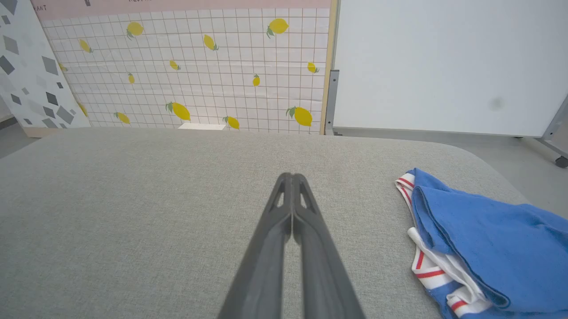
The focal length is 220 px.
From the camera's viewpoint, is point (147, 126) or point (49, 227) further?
point (147, 126)

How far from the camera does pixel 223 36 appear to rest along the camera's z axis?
0.787 meters

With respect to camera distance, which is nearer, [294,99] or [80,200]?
[80,200]

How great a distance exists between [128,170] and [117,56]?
79.7 cm

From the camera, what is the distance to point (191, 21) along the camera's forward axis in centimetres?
77.1

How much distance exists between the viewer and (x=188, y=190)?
32.2 centimetres

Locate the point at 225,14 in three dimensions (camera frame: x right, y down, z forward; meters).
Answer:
(-0.203, -0.498, 0.747)

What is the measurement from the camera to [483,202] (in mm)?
279

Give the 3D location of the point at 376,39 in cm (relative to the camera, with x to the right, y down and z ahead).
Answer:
(34.7, -44.6, 81.0)

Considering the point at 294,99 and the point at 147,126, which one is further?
the point at 147,126

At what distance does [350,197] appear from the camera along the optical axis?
31.6 centimetres

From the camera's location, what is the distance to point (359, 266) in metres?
0.234

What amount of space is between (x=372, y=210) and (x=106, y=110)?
49.32 inches

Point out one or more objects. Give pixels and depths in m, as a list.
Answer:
- white wall board (443, 67): 0.846 m
- garment (483, 235): 0.241 m

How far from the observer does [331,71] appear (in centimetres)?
83.8

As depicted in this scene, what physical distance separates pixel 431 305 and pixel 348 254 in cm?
8.8

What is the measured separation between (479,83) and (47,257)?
131.1 cm

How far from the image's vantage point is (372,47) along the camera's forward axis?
2.716 feet
